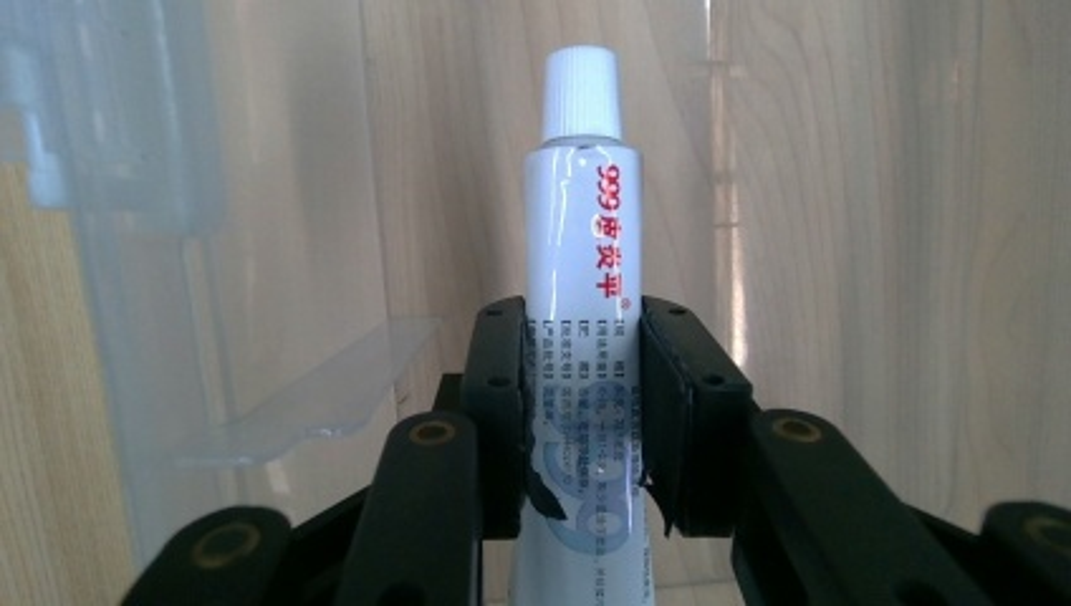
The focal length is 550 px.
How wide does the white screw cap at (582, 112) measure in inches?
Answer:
0.5
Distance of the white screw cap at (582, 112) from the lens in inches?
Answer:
4.0
